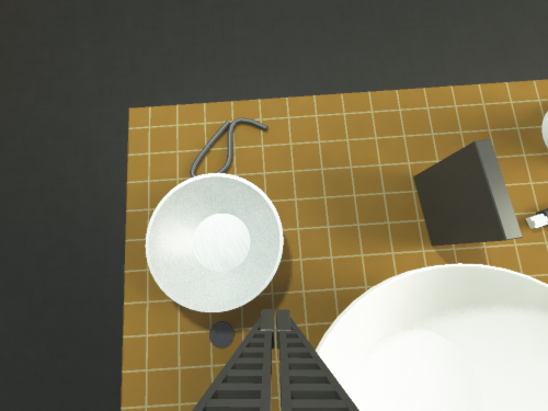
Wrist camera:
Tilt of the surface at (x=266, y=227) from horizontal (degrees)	52 degrees
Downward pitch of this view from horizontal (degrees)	80 degrees
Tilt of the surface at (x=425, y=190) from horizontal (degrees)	90 degrees
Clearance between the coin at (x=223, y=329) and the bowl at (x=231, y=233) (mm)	37 millimeters
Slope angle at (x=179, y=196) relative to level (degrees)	56 degrees
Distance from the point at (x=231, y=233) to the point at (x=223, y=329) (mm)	98 millimeters
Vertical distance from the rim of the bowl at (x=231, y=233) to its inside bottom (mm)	40 millimeters
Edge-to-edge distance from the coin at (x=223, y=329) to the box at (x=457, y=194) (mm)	230 millimeters
